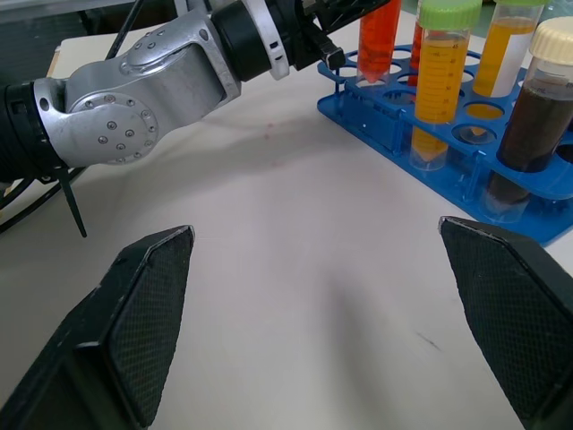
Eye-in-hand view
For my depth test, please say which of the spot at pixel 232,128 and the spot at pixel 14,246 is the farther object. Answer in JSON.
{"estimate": "spot at pixel 232,128"}

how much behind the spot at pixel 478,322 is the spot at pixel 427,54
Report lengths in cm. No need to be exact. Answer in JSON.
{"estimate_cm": 13}

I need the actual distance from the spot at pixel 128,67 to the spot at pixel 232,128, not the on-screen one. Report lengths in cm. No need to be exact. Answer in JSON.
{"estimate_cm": 15}

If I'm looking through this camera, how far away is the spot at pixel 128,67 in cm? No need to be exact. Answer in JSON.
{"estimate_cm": 21}

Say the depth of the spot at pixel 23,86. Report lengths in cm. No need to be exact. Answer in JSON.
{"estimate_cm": 20}

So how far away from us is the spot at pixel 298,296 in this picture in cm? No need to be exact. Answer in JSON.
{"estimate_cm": 20}

